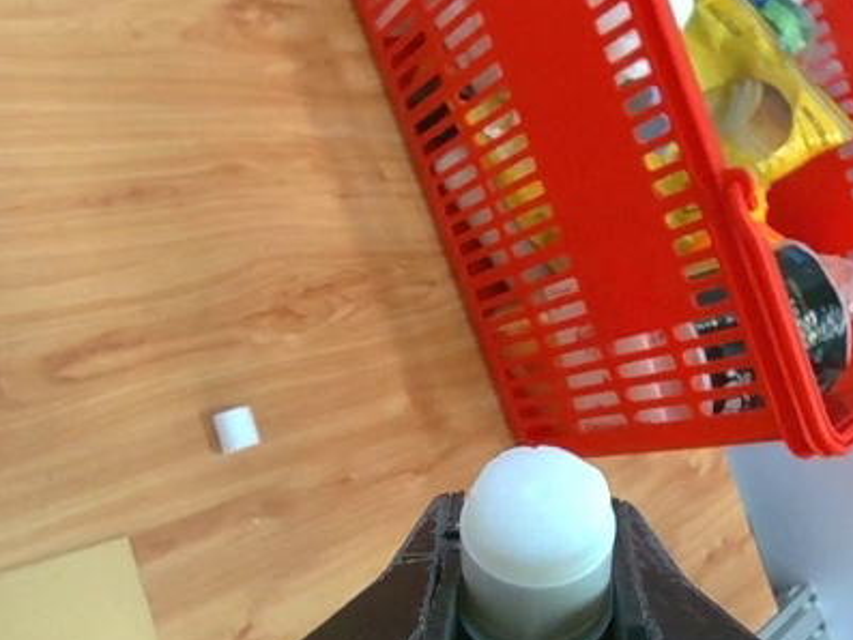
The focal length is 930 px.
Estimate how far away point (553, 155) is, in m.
0.554
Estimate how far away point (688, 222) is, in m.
0.510
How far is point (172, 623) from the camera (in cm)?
45.3
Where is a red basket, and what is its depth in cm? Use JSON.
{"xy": [589, 202], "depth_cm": 54.5}
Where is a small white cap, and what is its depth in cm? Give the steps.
Location: (540, 501)
Endpoints: (463, 551), (611, 551)
Apparent size = 611 − 463 = 148 px
True size ≈ 1.7 cm
Depth = focal length × true size / apparent size = 930 × 1.7 / 148 = 10.7 cm
